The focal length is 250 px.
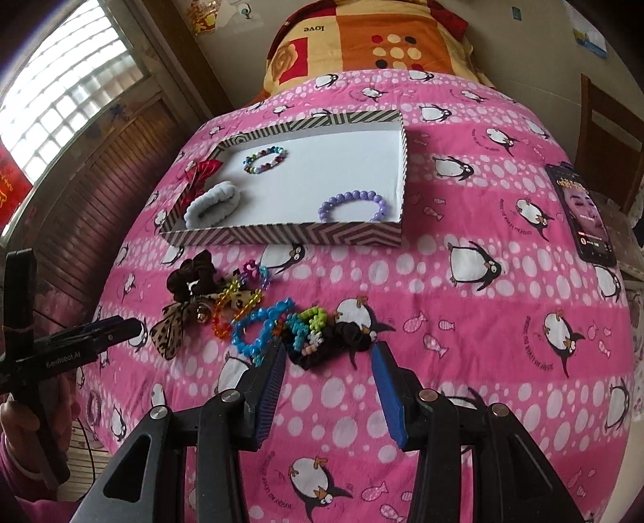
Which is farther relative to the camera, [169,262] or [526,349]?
[169,262]

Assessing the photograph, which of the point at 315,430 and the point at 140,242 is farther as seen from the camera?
the point at 140,242

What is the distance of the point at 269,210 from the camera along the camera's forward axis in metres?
0.295

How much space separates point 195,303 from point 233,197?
15.4 centimetres

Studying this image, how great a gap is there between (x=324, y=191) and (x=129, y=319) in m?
0.256

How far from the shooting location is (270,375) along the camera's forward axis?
9.4 centimetres

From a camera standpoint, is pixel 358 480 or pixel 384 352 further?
pixel 358 480

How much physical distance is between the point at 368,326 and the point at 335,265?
0.068 metres

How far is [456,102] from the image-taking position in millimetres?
291

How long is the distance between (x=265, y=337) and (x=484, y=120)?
0.429 metres

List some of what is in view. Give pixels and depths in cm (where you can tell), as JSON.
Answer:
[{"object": "pink penguin blanket", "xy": [463, 225], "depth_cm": 21.6}, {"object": "striped tray", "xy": [282, 235], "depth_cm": 24.6}, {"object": "multicoloured bead bracelet", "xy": [266, 159]}, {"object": "pale fluffy band", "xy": [213, 203]}, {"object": "purple bead bracelet", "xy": [354, 205]}]

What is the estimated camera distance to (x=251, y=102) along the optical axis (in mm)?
569

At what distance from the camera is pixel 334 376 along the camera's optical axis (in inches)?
7.34

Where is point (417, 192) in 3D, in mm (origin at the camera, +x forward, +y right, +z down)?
(248, 104, -103)

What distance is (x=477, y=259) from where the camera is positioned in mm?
195

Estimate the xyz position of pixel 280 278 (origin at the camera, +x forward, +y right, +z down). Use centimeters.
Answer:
(24.3, -4.3, -0.7)

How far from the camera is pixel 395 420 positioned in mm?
73

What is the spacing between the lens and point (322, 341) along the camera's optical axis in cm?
19.1
